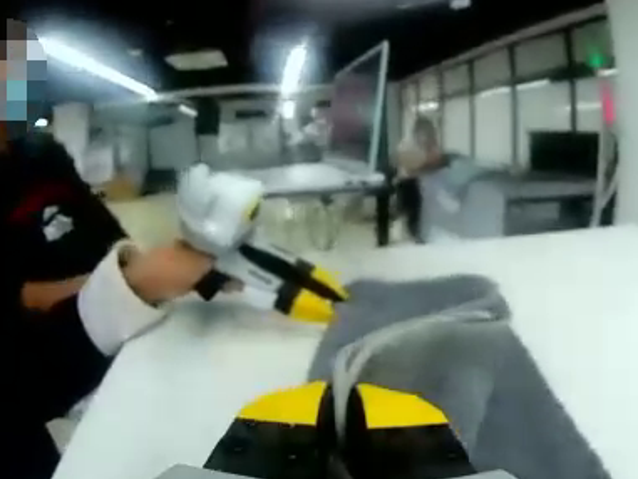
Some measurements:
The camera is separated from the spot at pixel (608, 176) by 1.89 meters.
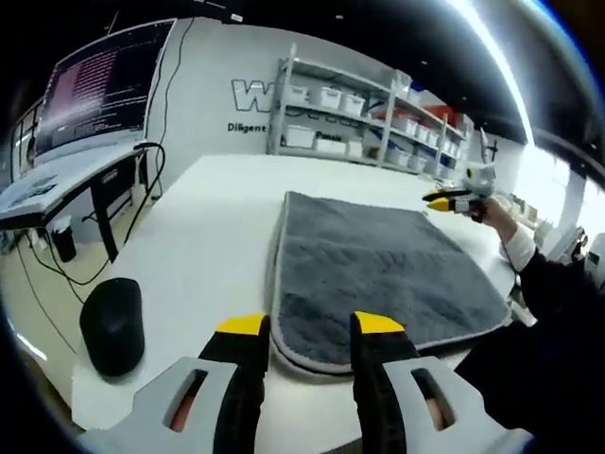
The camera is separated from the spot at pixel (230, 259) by 0.22 meters.
